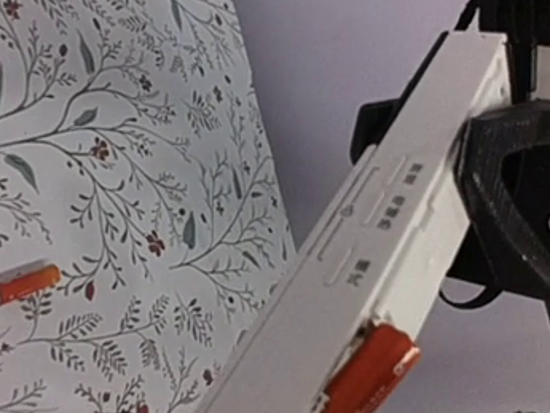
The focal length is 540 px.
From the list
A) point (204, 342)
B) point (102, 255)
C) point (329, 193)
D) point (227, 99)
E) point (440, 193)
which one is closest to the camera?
point (440, 193)

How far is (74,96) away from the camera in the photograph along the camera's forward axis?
32.4 cm

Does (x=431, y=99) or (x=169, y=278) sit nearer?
(x=431, y=99)

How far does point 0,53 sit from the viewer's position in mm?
269

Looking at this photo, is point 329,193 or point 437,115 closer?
point 437,115

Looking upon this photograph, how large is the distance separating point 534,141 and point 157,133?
0.317 meters

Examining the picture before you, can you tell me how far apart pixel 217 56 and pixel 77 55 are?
23.0 centimetres

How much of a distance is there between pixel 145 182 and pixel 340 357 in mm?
305

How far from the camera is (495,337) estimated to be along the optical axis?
24.01 inches

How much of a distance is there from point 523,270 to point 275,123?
1.812 ft

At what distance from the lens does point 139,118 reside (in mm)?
390

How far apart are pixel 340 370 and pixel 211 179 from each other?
38.6cm

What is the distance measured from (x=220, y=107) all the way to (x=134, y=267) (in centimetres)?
22.9

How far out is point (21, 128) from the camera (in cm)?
27.6

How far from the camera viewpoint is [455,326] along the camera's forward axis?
626mm

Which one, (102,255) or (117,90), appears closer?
(102,255)

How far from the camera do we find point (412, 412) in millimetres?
654

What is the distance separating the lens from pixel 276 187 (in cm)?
61.2

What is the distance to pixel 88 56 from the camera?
34.6 centimetres

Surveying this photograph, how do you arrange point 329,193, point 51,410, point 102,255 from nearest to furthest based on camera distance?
point 51,410, point 102,255, point 329,193

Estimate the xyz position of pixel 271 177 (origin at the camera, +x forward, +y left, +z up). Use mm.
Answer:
(606, 4, 32)

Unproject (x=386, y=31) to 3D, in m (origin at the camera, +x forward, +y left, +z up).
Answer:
(0.626, -0.134, 0.212)

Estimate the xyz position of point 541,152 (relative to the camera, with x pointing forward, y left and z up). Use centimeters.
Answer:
(15.7, -8.4, 1.6)
